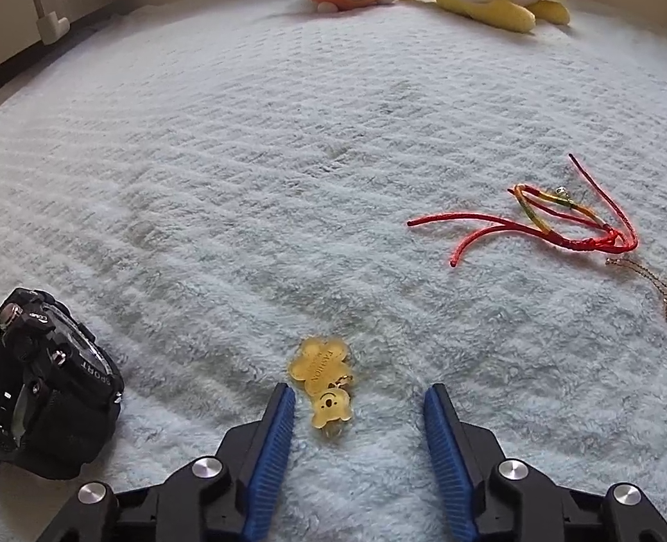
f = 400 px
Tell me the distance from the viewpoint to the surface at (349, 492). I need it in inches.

Roughly 3.8in

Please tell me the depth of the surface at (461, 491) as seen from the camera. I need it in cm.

Roughly 7.1cm

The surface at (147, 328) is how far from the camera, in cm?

Roughly 14.1cm

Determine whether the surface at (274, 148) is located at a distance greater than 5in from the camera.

Yep

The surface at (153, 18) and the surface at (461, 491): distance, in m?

Roughly 0.877m

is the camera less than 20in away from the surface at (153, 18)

Nope

